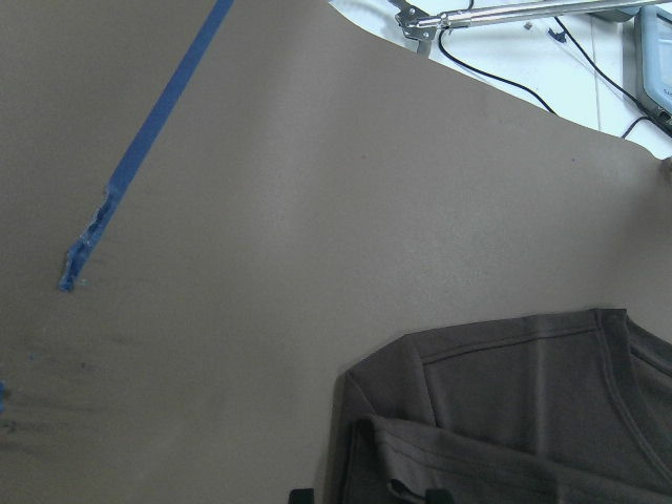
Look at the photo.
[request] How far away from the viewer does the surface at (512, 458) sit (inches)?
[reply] 9.9 in
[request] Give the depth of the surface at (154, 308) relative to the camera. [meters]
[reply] 0.233 m
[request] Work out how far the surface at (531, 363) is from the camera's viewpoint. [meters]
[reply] 0.282 m
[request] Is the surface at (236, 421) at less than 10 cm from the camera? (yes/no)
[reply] No
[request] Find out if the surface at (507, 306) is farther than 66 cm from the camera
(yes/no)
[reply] No
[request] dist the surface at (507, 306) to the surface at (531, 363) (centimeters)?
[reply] 3.6 cm
